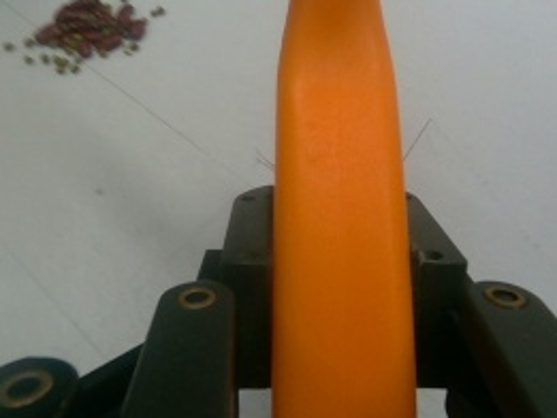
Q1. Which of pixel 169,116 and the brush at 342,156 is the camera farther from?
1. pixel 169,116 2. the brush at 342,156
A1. 1

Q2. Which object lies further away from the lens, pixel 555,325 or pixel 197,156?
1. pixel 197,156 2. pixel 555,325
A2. 1

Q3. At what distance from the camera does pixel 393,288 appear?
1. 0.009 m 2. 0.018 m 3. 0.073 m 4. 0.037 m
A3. 3

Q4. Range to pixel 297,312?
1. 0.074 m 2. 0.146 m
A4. 1

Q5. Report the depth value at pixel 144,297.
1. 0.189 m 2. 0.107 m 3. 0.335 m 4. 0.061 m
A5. 1

